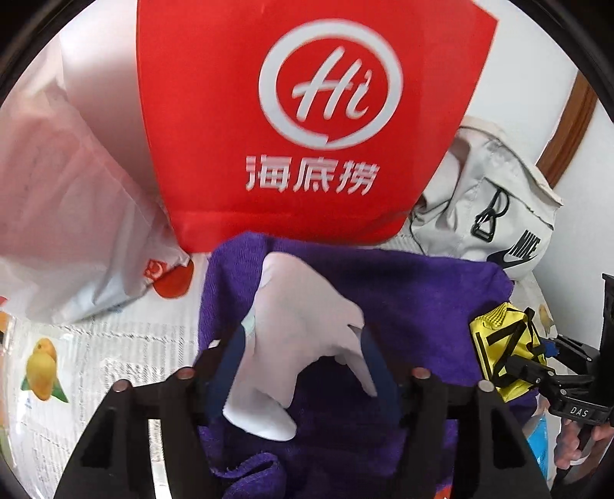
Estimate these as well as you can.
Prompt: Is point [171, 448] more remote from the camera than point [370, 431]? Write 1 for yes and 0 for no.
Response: 0

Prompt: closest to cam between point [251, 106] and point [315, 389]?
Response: point [251, 106]

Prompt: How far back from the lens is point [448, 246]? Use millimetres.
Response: 234

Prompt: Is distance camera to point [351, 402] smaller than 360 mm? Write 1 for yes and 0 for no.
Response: 1

